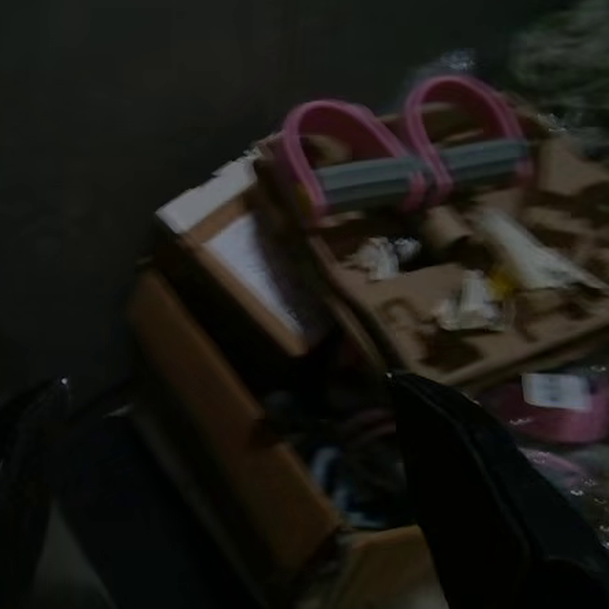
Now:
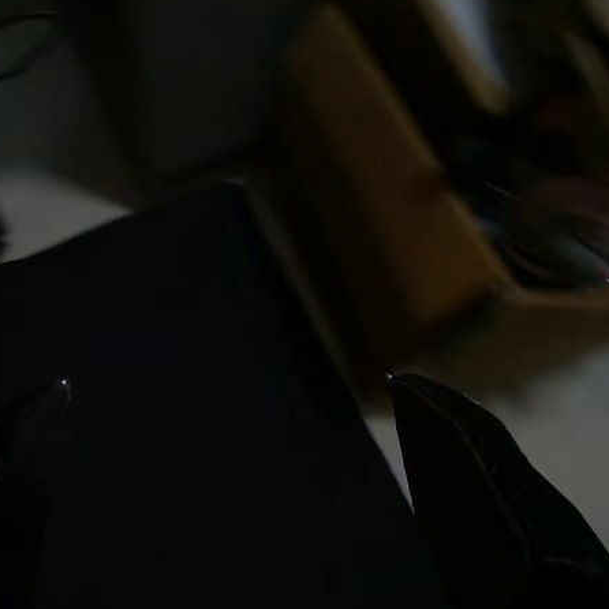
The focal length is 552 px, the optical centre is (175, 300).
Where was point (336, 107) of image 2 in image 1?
[179, 361]
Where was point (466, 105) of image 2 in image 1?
[277, 355]
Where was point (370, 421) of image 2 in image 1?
out of view
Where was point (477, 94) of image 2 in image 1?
[282, 347]
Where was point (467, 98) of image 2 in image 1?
[276, 350]
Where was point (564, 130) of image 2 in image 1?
[357, 369]
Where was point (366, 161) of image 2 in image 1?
[210, 409]
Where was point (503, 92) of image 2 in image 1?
[303, 342]
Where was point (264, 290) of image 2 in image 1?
[170, 517]
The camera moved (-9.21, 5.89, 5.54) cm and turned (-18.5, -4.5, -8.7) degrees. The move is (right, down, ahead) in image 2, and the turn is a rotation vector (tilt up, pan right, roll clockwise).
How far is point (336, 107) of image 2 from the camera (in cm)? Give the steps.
Same point in image 1: (179, 361)
Lens distortion: small
With the camera's turn undone = (179, 361) rotated by (18.5, 4.5, 8.7) degrees = (227, 185)
Disparity in x = 227 - 336 = -109 px
Pixels from centre = 227 - 175 = 52 px
Depth = (focal length · move right - pixels from centre · move ahead) / disparity = (552 · (-9.21) - 52 · 5.54) / (-109) = (-5083.92 - 288.08) / (-109) = -5372 / (-109) = 49.3 cm
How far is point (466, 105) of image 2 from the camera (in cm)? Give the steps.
Same point in image 1: (277, 355)
Lens distortion: small
With the camera's turn undone = (277, 355) rotated by (18.5, 4.5, 8.7) degrees = (329, 193)
Disparity in x = 329 - 466 = -137 px
Pixels from centre = 329 - 175 = 154 px
Depth = (focal length · move right - pixels from centre · move ahead) / disparity = (552 · (-9.21) - 154 · 5.54) / (-137) = (-5083.92 - 853.16) / (-137) = -5937.08 / (-137) = 43.3 cm
